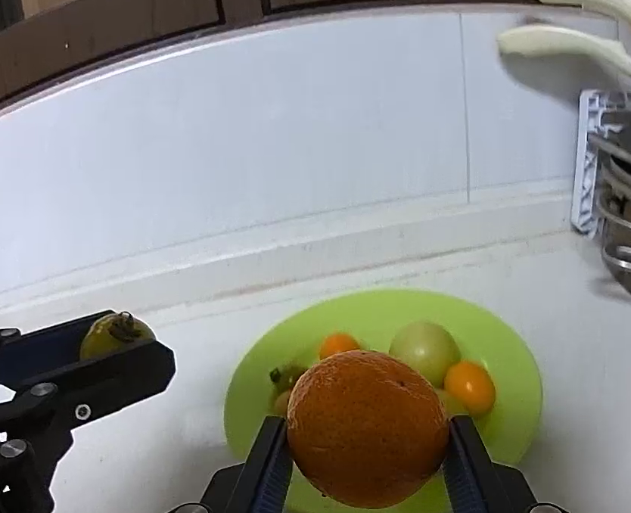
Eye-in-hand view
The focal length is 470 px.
Straight-line distance, the plate near (515,386) to the pale green fruit near (424,349) (millimeters)?
It comes to 68 millimeters.
Measure point (134,326) to point (592,328), straight line. (in millimeters)
Best guess: 349 millimeters.
Roughly how far is the tomato near (115,331) from point (59,39) in the actual scene (millimeters)?
Somewhere around 420 millimeters.
